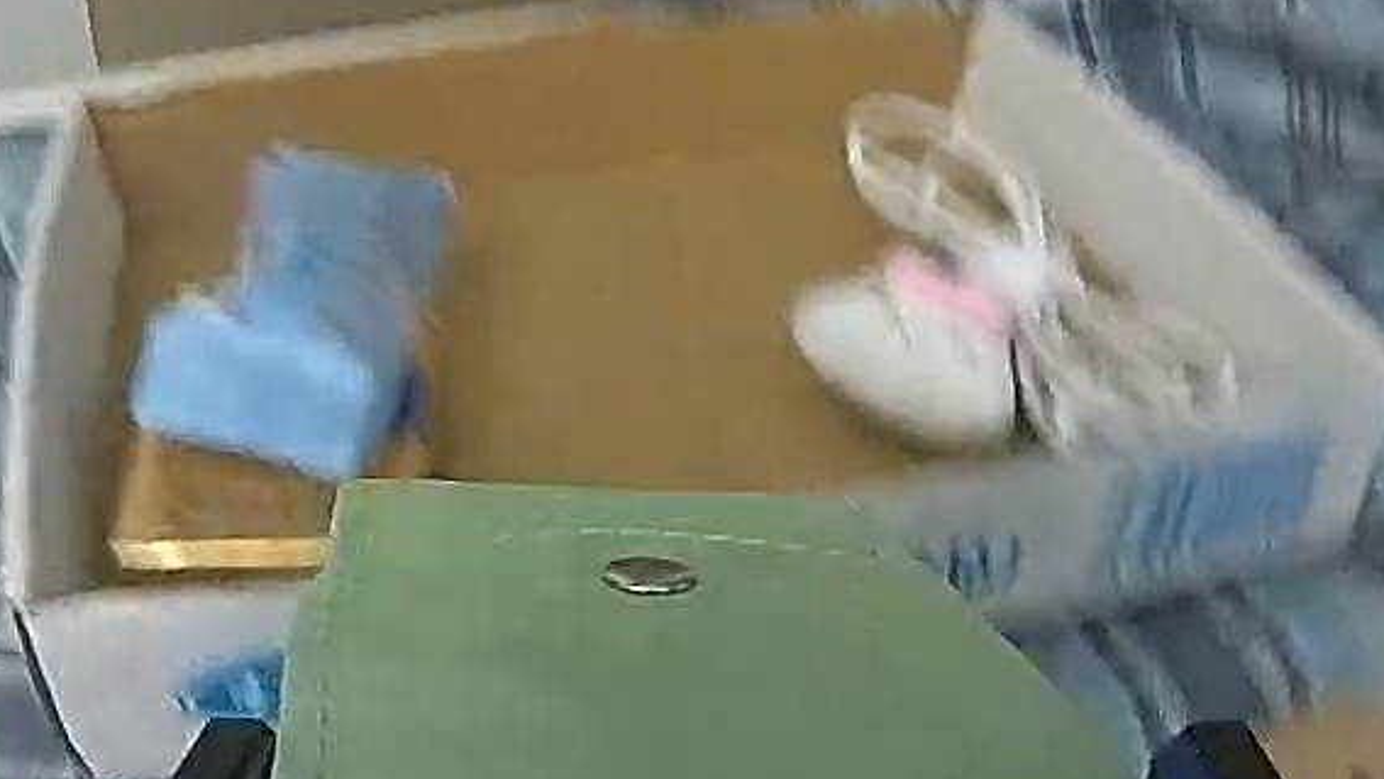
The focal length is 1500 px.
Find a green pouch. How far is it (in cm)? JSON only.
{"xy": [557, 721], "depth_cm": 12.1}
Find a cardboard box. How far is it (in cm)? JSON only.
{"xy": [652, 181], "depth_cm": 38.5}
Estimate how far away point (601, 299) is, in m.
0.34
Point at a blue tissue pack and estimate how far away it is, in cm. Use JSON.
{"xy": [286, 367], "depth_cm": 24.2}
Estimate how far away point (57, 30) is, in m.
1.52
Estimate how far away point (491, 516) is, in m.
0.18
